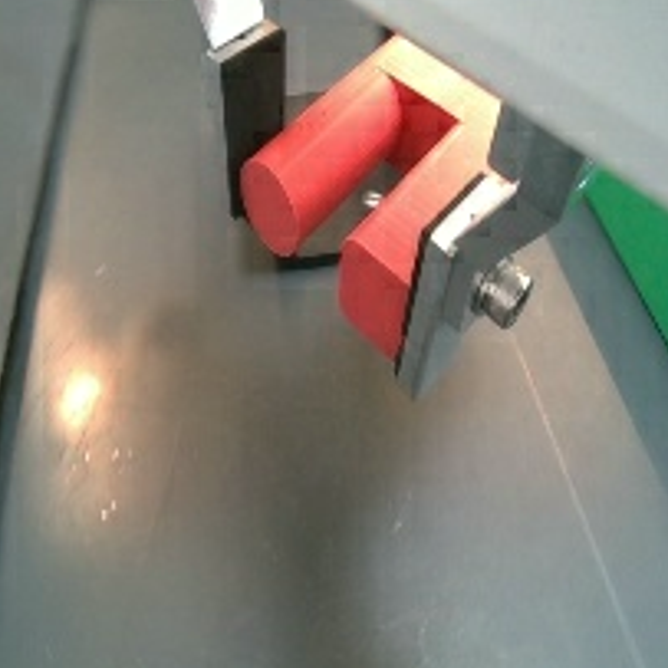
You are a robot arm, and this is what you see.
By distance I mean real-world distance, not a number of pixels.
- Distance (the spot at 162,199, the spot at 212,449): 14.0 centimetres.
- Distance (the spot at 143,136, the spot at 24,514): 20.7 centimetres.
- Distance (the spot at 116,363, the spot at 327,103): 14.8 centimetres.
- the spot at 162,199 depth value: 31.1 centimetres.
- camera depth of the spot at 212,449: 22.7 centimetres.
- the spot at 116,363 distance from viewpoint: 24.9 centimetres.
